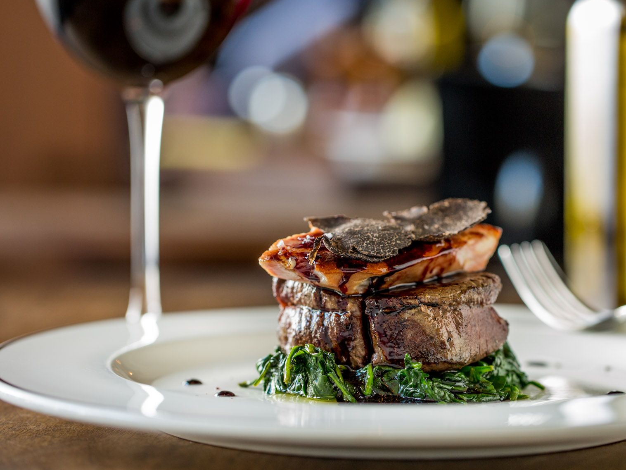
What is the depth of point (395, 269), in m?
0.680
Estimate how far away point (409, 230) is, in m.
0.680
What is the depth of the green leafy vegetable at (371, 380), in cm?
68.3
